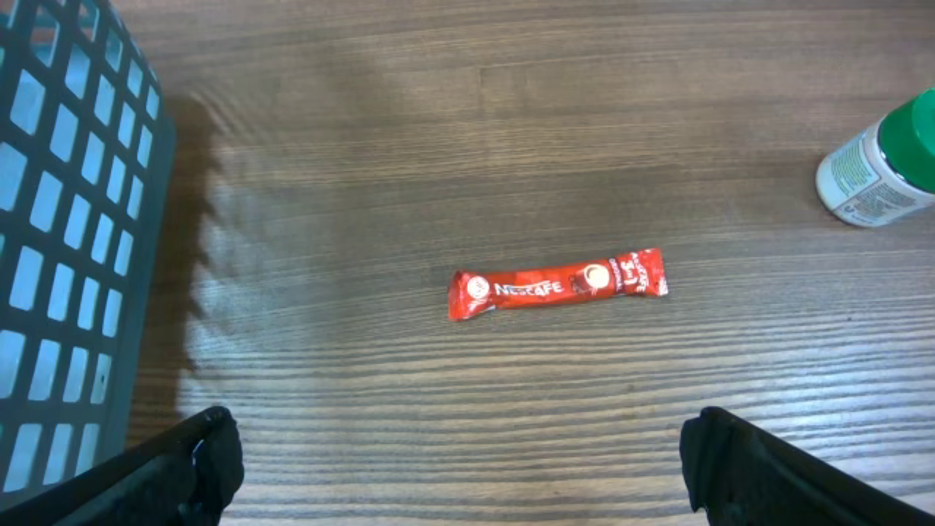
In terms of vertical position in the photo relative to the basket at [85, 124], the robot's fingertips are further down.
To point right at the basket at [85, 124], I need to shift 197 millimetres to the left and 31 millimetres up.
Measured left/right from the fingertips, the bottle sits 277 millimetres to the right.
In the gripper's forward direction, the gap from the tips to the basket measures 177 millimetres.
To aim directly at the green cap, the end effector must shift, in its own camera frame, up.
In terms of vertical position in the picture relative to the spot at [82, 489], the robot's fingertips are further up.
